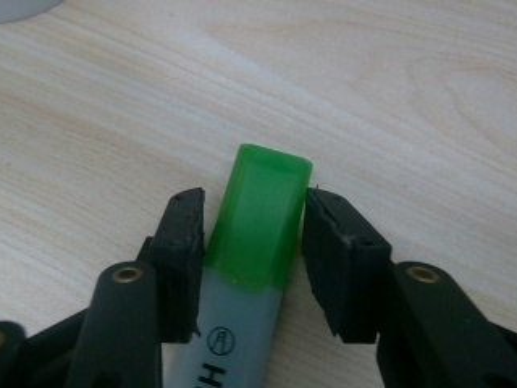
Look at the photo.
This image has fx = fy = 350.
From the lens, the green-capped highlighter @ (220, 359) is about 8 centimetres away.
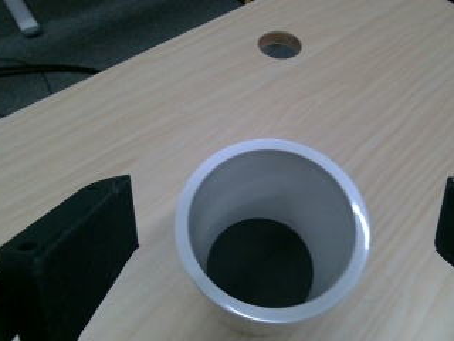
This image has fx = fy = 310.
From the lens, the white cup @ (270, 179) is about 18 centimetres away.
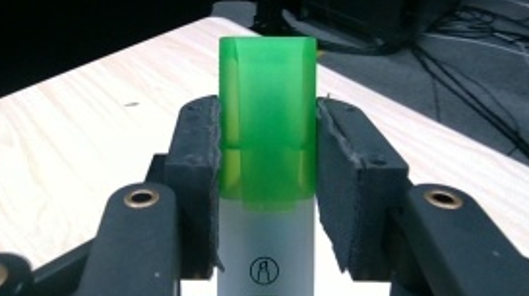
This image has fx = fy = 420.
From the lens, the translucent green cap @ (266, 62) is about 9 centimetres away.
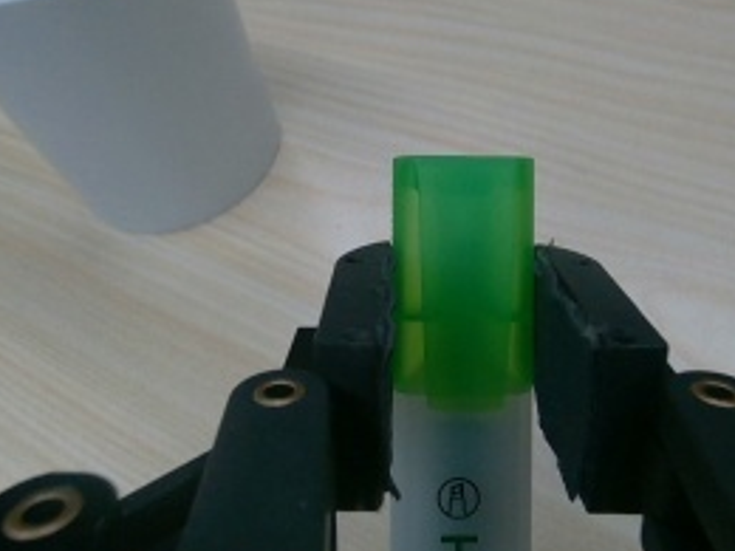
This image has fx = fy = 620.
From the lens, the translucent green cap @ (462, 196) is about 9 centimetres away.
